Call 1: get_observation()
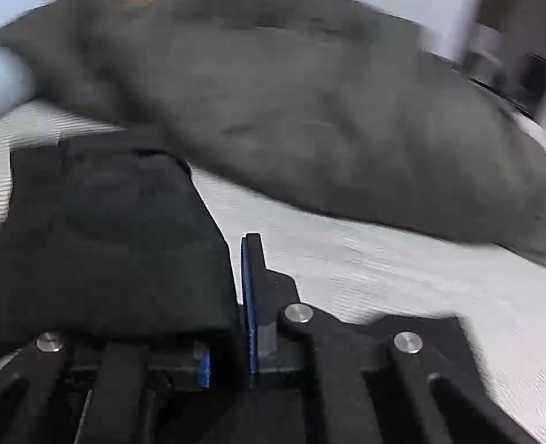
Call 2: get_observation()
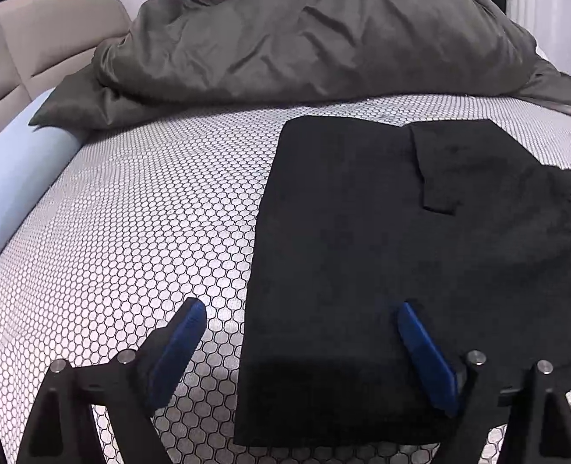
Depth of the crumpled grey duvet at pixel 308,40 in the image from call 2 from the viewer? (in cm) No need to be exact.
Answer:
About 40 centimeters
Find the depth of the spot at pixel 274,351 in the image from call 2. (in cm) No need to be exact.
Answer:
About 12 centimeters
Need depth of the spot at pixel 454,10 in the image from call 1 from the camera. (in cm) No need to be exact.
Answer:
About 151 centimeters
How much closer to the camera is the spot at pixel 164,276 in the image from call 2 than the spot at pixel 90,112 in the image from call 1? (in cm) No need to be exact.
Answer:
40 centimeters
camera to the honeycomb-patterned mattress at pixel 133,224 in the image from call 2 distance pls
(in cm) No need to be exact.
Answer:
About 26 centimeters
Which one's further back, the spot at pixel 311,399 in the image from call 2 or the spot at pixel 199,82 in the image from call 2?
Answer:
The spot at pixel 199,82 in the image from call 2
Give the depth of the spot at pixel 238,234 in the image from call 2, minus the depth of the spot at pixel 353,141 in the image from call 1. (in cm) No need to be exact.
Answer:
-34 centimeters
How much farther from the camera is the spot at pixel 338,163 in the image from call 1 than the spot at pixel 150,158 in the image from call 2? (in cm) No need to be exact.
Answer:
18 centimeters
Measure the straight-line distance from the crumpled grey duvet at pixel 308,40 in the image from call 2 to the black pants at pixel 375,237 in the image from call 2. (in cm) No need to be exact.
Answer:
About 43 centimeters
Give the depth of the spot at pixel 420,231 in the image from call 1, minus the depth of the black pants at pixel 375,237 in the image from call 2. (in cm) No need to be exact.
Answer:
47 centimeters
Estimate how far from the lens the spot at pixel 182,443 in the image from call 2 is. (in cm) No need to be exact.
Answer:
About 11 centimeters
